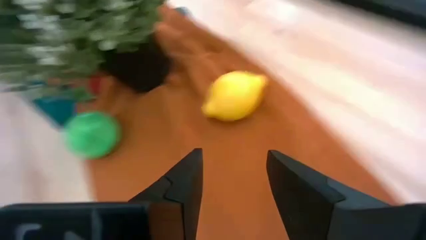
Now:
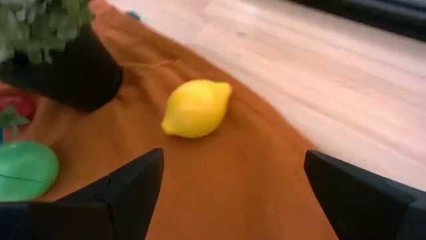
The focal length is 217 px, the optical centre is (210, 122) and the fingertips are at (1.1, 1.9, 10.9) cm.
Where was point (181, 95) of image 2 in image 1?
[221, 85]
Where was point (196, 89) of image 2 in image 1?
[234, 80]
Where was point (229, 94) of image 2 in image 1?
[263, 85]
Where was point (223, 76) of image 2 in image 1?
[259, 69]
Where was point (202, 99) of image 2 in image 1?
[240, 89]
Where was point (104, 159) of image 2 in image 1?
[155, 131]
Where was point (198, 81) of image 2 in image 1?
[236, 73]
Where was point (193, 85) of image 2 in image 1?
[232, 76]
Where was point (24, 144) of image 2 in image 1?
[95, 113]
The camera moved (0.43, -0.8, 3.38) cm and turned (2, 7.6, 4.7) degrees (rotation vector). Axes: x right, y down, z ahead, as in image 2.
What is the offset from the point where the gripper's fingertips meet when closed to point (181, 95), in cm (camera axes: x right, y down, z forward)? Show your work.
Match in image 1: (221, 85)
Lens distortion: small
Corrected for the turn = (221, 85) rotated by (-2, -7.6, -4.7) degrees = (189, 93)
Disparity in x = 189 - 181 = 8 px, too small to triangulate
Estimated depth: about 16.5 cm
Right of the camera = (x - centre x) * depth / focal length = (181 - 210) * 16.5 / 217 = -2.2 cm
Down from the camera = (y - centre y) * depth / focal length = (95 - 122) * 16.5 / 217 = -2.1 cm
Offset = (right, down, depth) - fingertips = (-2.2, -2.1, 16.5) - (1.1, 1.9, 10.9) = (-3.3, -4.0, 5.6) cm
Between the fingers? no
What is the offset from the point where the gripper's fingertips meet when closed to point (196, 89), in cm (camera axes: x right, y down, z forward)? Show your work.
Match in image 1: (234, 80)
Lens distortion: small
Corrected for the turn = (234, 80) rotated by (-2, -7.6, -4.7) degrees = (202, 87)
Disparity in x = 202 - 196 = 6 px, too small to triangulate
Estimated depth: about 16.5 cm
Right of the camera = (x - centre x) * depth / focal length = (196 - 210) * 16.5 / 217 = -1.1 cm
Down from the camera = (y - centre y) * depth / focal length = (89 - 122) * 16.5 / 217 = -2.5 cm
Offset = (right, down, depth) - fingertips = (-1.1, -2.5, 16.5) - (1.1, 1.9, 10.9) = (-2.2, -4.4, 5.6) cm
Between the fingers? no
